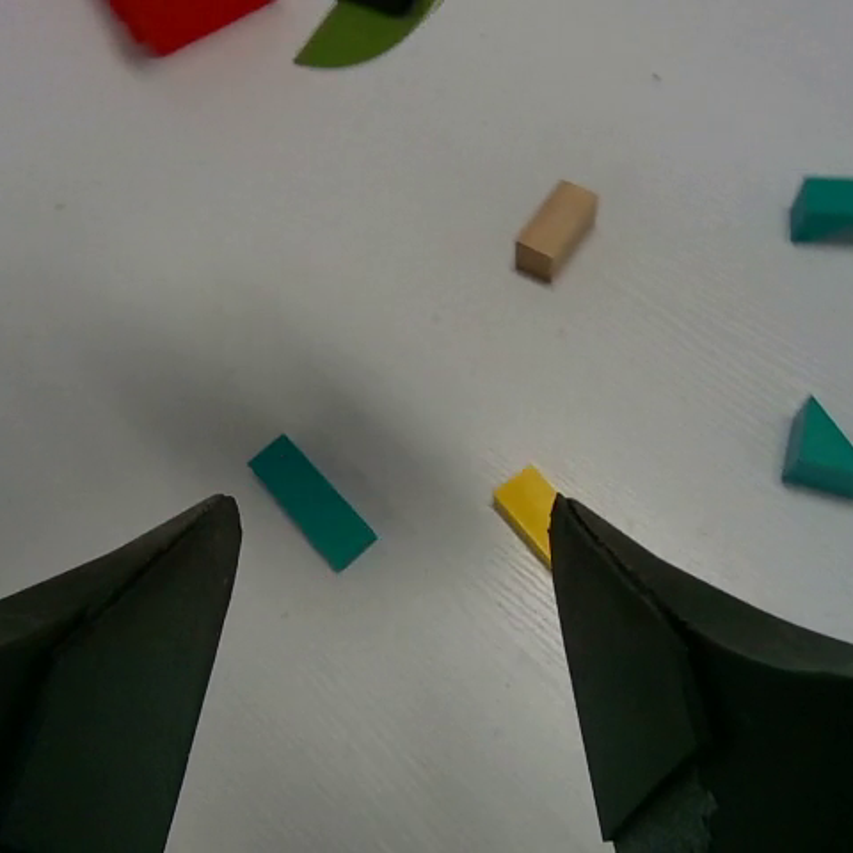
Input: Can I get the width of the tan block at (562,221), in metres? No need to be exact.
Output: Close to 0.03 metres.
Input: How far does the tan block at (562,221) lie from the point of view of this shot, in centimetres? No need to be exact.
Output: It's about 38 centimetres away.
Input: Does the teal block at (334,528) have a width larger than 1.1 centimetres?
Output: Yes.
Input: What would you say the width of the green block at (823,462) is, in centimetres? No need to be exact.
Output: Best guess: 3 centimetres.
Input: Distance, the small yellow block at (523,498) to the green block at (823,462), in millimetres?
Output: Close to 133 millimetres.
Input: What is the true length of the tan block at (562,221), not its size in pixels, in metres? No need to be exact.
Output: 0.06 metres, roughly.
